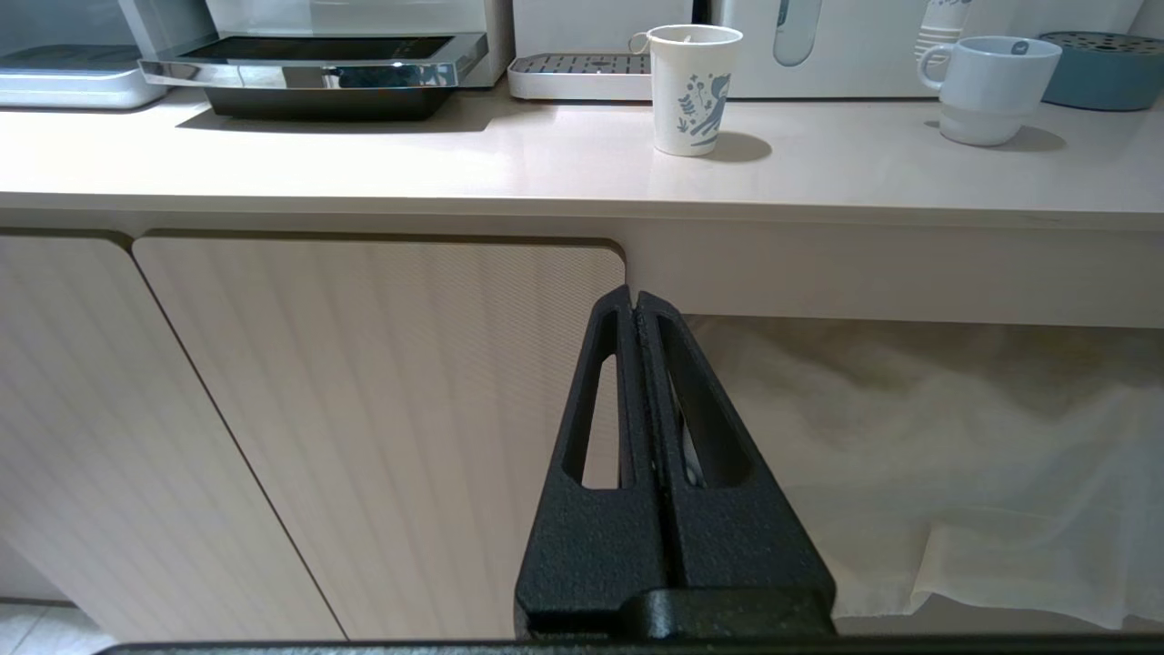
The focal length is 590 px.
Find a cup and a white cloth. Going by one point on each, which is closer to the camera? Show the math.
Cup: pixel (1000, 69), depth ~ 47.4 cm
White cloth: pixel (959, 439), depth ~ 70.8 cm
Depths: 47.4 < 70.8
Answer: cup
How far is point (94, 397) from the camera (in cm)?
61.1
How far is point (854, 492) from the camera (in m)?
0.747
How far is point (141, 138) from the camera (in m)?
0.564
